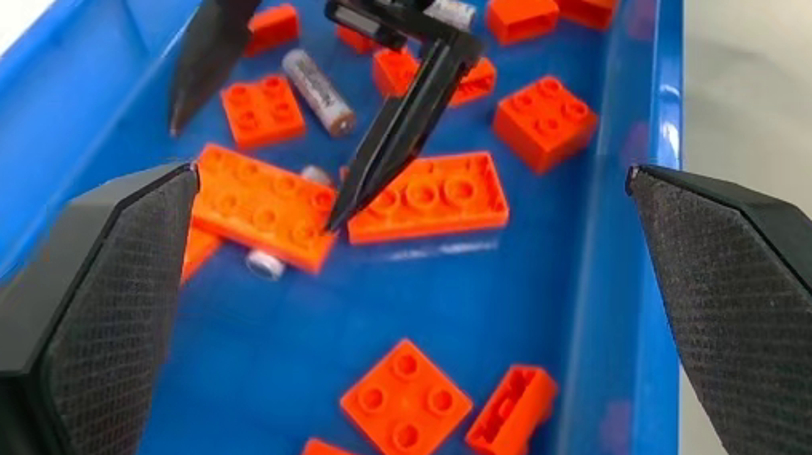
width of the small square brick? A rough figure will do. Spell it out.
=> three centimetres
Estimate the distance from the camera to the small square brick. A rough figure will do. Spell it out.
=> twenty-seven centimetres
